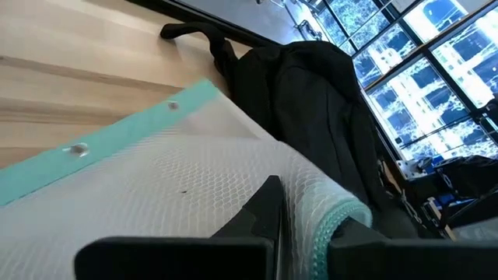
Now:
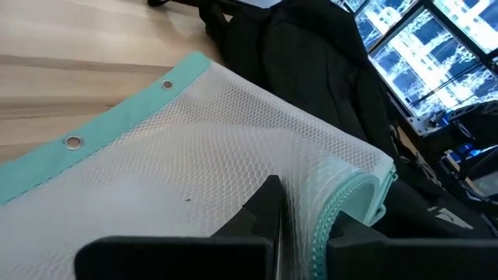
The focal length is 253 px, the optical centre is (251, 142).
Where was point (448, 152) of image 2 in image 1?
[431, 199]
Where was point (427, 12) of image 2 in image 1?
[425, 59]
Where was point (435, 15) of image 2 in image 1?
[432, 63]
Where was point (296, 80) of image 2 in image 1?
[294, 115]
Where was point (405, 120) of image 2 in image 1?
[394, 162]
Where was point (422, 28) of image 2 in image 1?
[420, 72]
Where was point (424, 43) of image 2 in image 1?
[420, 87]
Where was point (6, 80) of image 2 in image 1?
[25, 84]
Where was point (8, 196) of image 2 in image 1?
[8, 196]
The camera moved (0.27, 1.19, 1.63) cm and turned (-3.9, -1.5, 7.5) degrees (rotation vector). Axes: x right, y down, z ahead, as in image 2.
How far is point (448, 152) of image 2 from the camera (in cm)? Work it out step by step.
Same point in image 1: (431, 199)
Lens distortion: small
Without the rotation = (431, 199) rotated by (3.9, 1.5, -7.5) degrees = (444, 158)
Parallax in y = 158 - 152 = 6 px, too small to triangulate
Depth by eye ≈ 55.6 cm
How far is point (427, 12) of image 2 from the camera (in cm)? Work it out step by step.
Same point in image 1: (425, 59)
Lens distortion: small
Without the rotation = (425, 59) rotated by (3.9, 1.5, -7.5) degrees = (426, 14)
Parallax in y = 14 - 12 = 2 px, too small to triangulate
Depth by eye ≈ 246.5 cm
